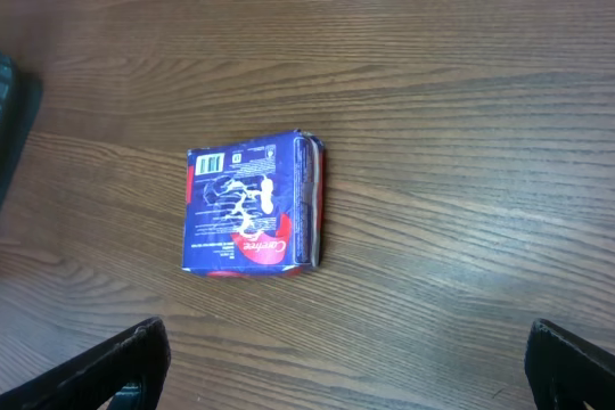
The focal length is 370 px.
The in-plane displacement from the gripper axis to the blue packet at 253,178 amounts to 3.2 inches to the left and 1.7 inches down.
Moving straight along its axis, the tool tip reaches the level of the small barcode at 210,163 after 10.1 inches.
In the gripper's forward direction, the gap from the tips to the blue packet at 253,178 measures 9.0 inches.
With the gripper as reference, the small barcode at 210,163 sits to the left.
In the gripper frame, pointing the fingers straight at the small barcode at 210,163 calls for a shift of 5.0 inches to the left and 1.5 inches down.
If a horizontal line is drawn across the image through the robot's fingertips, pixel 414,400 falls below it.
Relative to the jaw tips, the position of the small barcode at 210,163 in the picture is higher.
